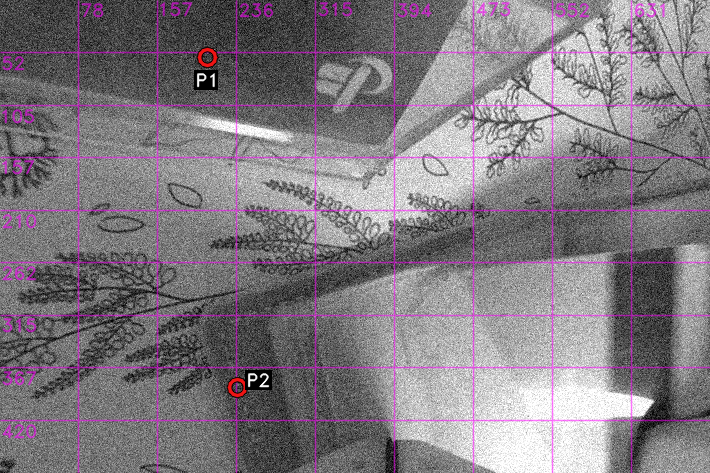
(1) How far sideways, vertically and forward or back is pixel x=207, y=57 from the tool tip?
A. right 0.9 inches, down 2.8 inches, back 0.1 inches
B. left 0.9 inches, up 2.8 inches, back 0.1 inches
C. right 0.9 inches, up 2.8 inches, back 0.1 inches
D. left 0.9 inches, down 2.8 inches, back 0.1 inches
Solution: B
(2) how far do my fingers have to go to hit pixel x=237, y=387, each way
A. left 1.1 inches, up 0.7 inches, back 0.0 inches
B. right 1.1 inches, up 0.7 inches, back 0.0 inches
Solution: A
